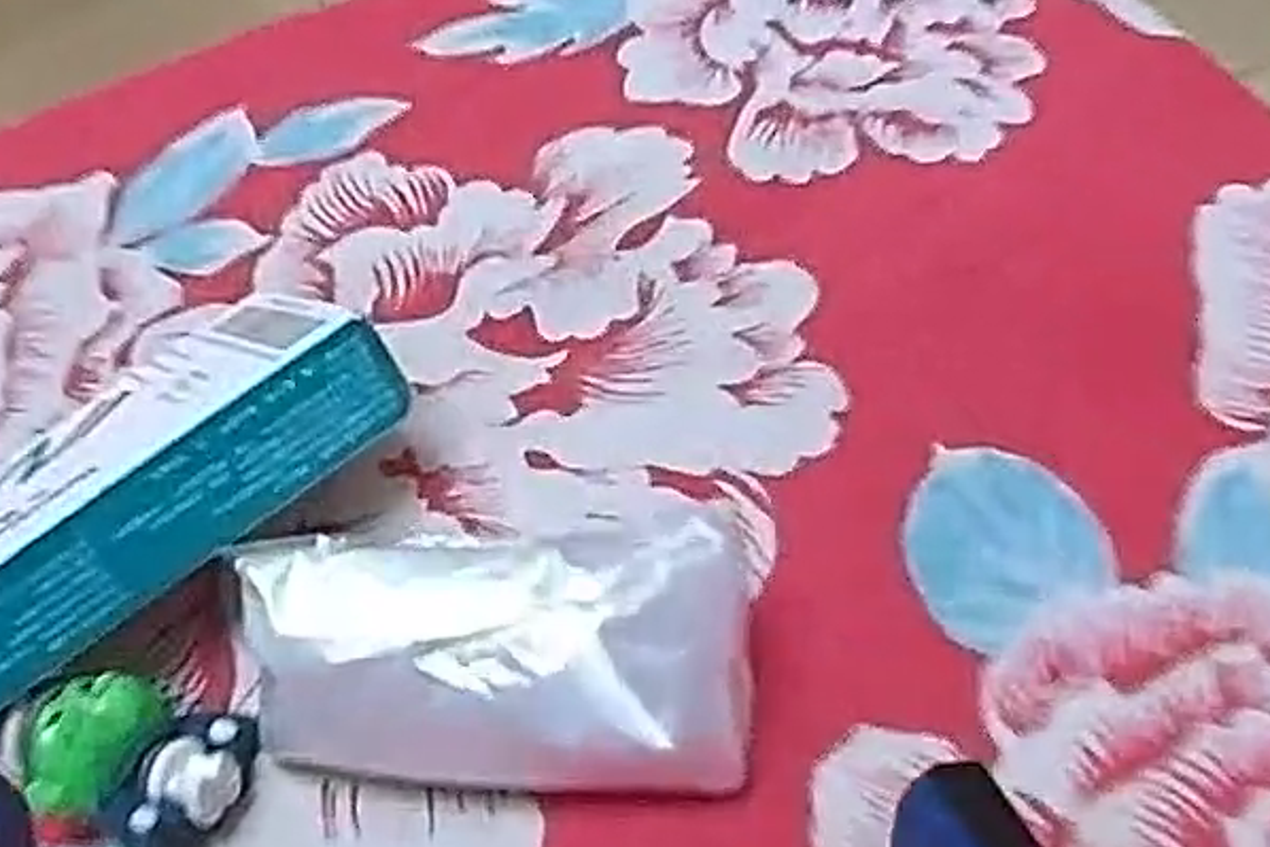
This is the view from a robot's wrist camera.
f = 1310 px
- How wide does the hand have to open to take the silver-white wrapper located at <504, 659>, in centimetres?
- 3.5 centimetres, roughly.
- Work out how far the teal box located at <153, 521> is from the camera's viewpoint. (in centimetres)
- The teal box located at <153, 521> sits about 19.2 centimetres away.
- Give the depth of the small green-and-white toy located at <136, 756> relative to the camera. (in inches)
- The depth is 7.2 inches.
